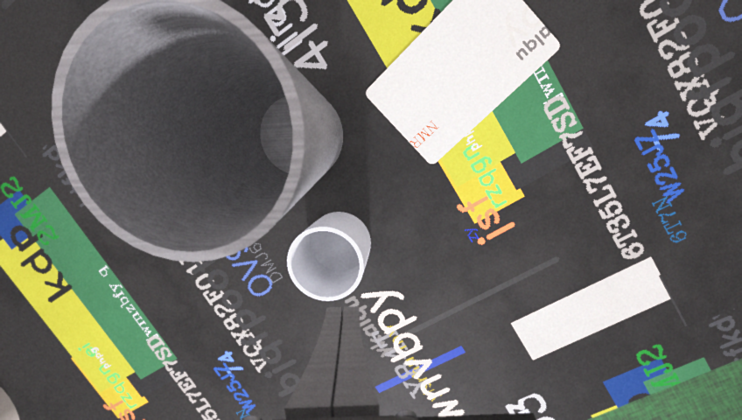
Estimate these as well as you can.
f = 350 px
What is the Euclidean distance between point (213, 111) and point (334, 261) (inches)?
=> 4 inches
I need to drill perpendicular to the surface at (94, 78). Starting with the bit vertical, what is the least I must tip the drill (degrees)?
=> 84°
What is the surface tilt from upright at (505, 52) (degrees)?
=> 90°
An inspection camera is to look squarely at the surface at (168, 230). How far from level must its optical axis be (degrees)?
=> 6°
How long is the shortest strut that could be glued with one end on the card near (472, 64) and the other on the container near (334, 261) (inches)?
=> 2 inches
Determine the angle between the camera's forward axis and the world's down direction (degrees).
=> 13°
